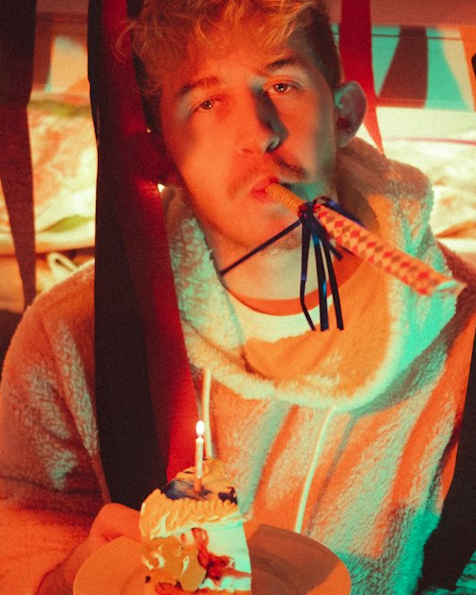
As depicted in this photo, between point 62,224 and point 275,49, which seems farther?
point 62,224

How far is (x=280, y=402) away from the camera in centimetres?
144

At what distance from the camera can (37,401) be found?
1459 mm

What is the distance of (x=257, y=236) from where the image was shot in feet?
4.42

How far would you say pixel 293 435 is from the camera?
4.73 ft

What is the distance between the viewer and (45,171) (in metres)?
1.72

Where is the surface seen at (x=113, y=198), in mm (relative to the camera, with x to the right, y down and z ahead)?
(-130, -104, 1275)

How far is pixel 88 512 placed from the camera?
4.86 ft

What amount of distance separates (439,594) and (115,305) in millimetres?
527

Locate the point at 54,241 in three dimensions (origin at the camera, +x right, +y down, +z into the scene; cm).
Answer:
(-26, -8, 174)

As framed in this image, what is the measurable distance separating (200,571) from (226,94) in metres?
0.51

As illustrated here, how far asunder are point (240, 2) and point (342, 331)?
377mm

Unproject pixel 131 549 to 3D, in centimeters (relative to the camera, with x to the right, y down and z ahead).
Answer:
(-11, 25, 122)

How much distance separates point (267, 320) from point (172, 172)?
0.68 ft

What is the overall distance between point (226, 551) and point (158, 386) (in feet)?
0.87

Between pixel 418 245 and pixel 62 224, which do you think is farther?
pixel 62 224

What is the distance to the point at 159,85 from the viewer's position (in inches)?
53.6

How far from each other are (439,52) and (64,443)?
2.18 feet

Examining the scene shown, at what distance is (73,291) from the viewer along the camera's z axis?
147 cm

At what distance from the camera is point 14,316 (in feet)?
5.97
